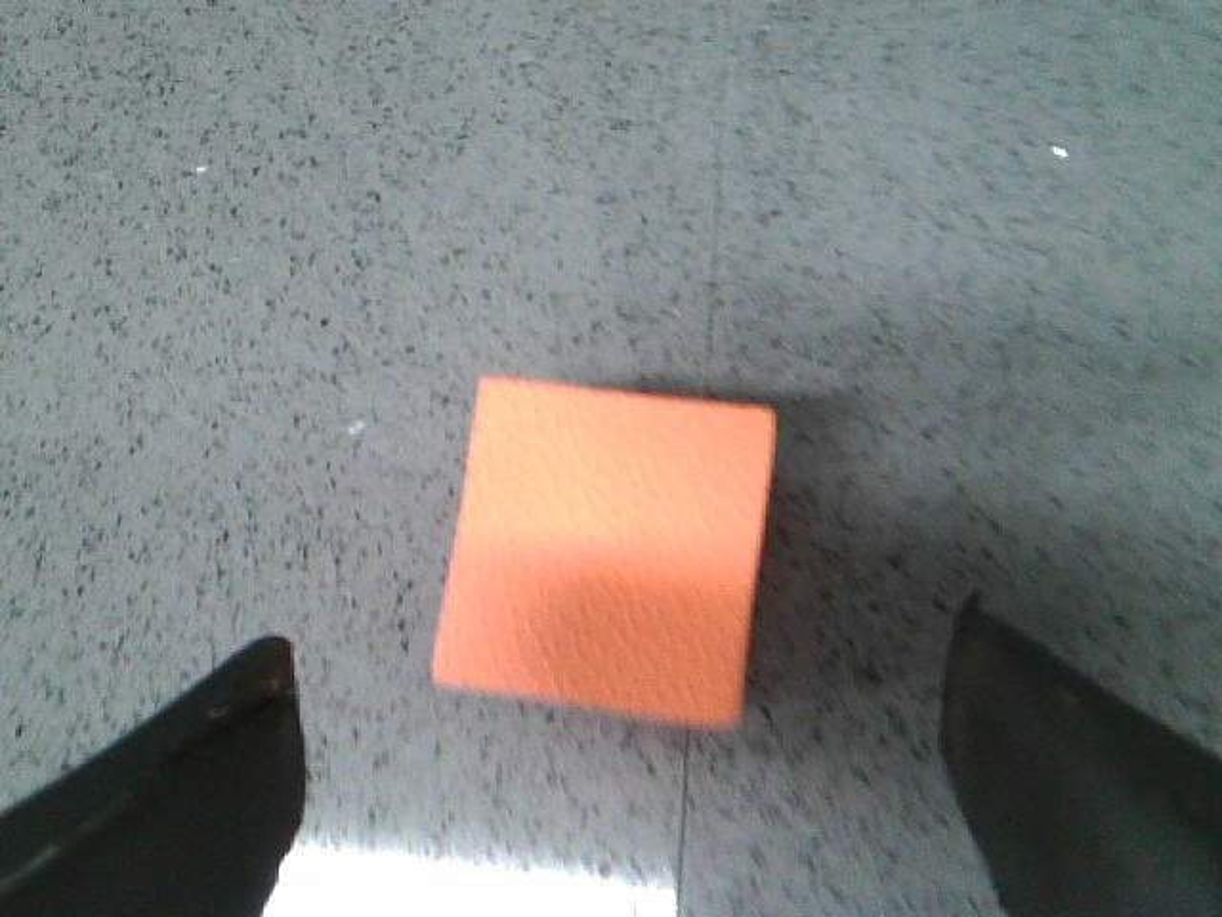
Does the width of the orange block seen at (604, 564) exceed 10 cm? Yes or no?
No

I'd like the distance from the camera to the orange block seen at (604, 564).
~18.1 cm

